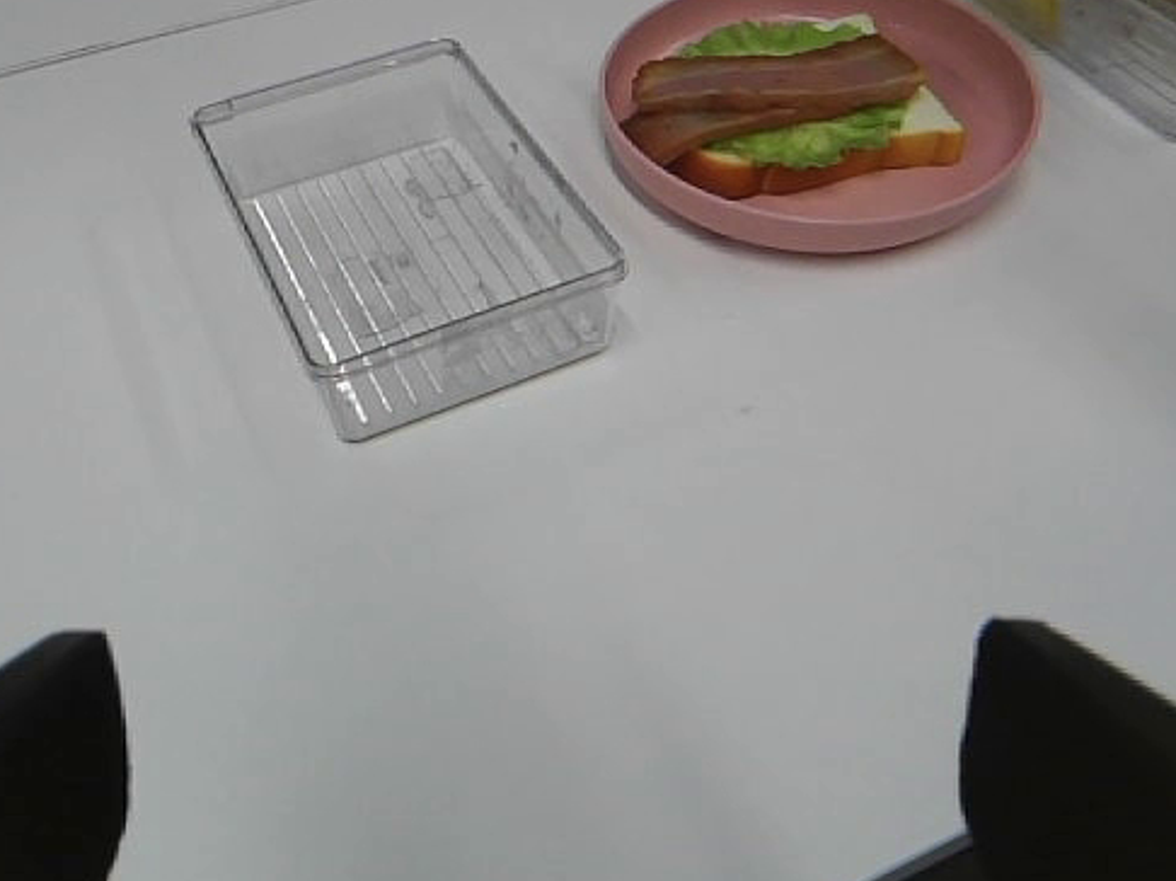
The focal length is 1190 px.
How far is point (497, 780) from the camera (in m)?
0.380
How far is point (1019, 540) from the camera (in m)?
0.433
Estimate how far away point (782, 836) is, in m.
0.365
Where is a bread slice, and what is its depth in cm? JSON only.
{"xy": [930, 139], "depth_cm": 56.2}
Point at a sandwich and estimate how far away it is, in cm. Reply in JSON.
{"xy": [770, 107], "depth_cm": 56.0}
